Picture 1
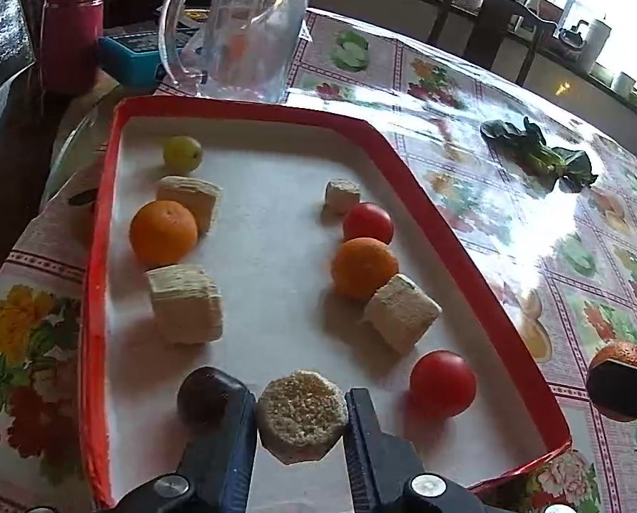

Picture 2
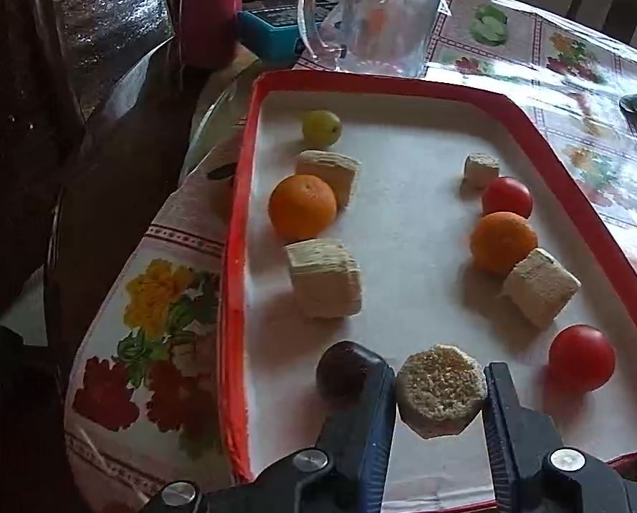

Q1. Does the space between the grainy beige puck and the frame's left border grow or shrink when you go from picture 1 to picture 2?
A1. Grow.

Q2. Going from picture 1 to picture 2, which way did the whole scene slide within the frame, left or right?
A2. Right.

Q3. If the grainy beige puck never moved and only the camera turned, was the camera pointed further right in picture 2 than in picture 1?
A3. No.

